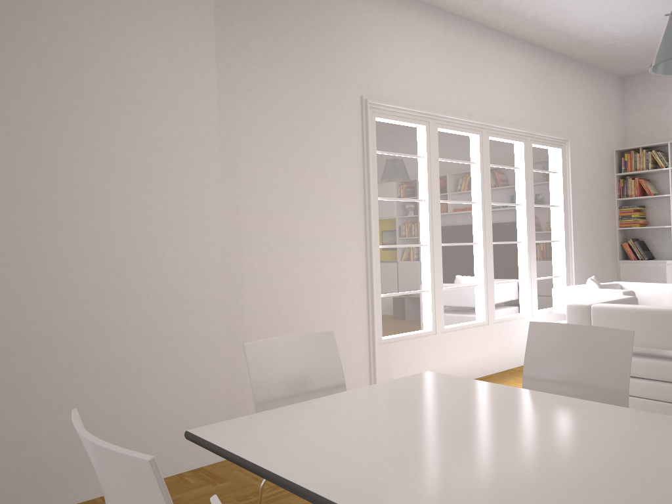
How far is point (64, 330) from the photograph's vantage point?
9.98 feet

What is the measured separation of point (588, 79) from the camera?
728 cm

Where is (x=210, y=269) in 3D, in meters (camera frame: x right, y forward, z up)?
(-0.77, 3.60, -0.18)

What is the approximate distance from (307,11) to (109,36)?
1661 millimetres

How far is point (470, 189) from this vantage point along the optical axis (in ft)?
18.8

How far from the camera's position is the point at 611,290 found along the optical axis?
208 inches

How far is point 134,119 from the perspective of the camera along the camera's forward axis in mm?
3317

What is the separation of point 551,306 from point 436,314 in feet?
6.83

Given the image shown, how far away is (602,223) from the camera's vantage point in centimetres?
740

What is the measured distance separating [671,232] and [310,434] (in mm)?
6836

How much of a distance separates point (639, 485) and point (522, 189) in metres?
5.23

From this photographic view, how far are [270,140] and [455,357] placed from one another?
271 cm

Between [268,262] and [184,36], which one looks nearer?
[184,36]

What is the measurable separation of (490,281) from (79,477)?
4068mm

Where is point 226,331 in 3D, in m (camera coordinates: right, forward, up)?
(-0.73, 3.86, -0.61)

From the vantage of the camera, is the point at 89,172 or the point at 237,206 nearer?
the point at 89,172

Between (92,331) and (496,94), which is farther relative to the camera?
(496,94)

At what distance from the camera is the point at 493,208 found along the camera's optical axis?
595 centimetres

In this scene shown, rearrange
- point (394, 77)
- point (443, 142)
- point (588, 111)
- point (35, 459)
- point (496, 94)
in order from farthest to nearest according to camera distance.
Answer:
point (588, 111), point (496, 94), point (443, 142), point (394, 77), point (35, 459)

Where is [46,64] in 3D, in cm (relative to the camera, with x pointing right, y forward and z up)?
(-150, 302, 91)

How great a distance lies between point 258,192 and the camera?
13.3 feet

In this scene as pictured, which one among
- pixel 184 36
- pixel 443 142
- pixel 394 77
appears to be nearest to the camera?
pixel 184 36

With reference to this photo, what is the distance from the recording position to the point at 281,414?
2.05 metres
